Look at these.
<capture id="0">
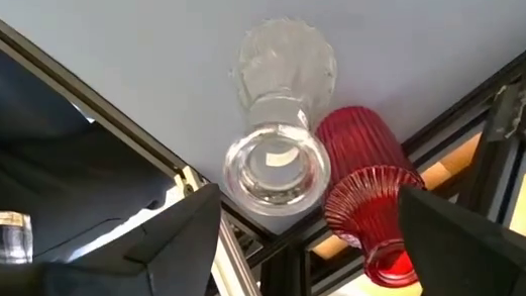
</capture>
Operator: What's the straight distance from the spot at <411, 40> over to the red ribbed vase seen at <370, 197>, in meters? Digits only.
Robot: 0.12
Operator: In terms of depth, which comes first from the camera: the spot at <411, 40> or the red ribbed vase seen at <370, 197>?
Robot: red ribbed vase seen at <370, 197>
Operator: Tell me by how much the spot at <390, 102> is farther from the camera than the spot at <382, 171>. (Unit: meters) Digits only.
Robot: 0.07
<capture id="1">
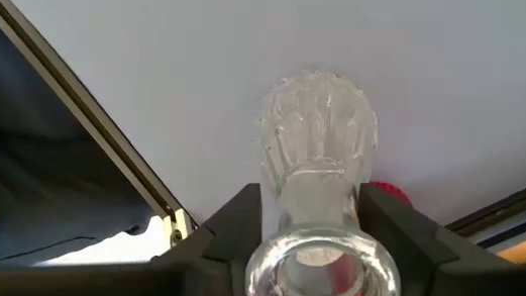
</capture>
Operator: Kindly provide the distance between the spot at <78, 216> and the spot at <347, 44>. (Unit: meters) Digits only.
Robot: 0.55
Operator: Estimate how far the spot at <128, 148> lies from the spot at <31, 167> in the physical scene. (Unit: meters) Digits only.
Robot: 0.42
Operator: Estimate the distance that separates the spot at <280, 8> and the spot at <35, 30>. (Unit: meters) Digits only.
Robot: 0.16
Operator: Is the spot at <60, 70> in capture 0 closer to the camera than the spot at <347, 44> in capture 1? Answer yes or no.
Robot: no
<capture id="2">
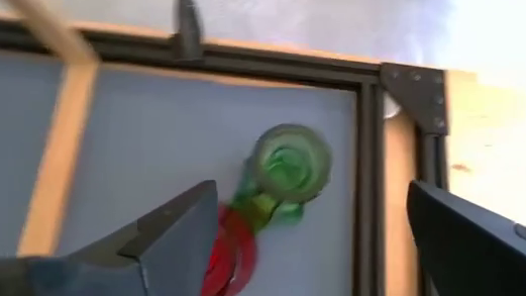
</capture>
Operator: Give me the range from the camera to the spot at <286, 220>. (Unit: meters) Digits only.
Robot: 0.26
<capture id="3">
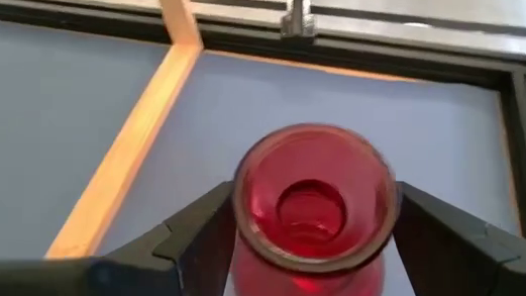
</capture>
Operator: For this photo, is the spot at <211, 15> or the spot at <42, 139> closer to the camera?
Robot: spot at <42, 139>
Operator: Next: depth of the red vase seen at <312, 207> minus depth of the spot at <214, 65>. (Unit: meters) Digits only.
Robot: -0.14
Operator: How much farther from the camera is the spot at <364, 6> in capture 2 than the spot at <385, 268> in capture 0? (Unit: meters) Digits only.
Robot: 1.17
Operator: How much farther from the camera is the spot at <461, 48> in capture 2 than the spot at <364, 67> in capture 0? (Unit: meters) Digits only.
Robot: 1.08
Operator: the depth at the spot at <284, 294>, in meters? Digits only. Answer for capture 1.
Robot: 0.07
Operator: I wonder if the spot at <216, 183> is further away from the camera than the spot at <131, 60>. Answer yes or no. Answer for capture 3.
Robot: no
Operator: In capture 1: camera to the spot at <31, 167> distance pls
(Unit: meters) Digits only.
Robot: 0.55
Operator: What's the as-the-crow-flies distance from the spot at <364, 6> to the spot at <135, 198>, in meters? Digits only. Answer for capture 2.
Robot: 1.34
